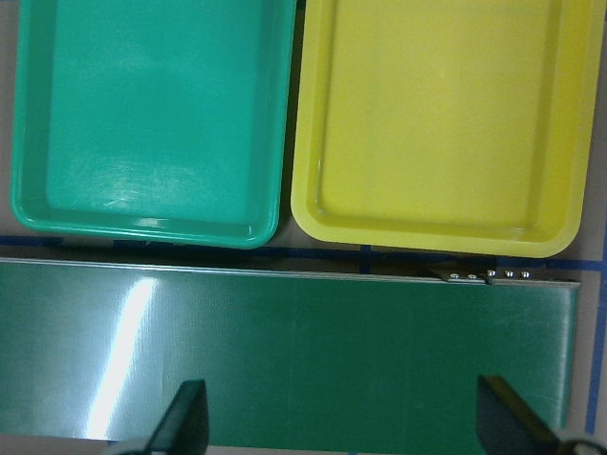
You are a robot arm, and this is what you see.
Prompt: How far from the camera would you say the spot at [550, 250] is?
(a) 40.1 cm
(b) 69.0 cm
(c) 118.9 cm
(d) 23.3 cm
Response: a

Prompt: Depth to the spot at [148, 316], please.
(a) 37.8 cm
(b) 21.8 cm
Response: a

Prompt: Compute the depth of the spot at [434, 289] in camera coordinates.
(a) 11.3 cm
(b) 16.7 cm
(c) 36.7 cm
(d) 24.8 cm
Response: c

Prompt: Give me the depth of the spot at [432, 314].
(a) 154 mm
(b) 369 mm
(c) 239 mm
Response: b

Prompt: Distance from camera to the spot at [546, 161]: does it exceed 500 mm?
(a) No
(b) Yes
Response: a

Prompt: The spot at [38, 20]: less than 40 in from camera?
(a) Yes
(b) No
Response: a

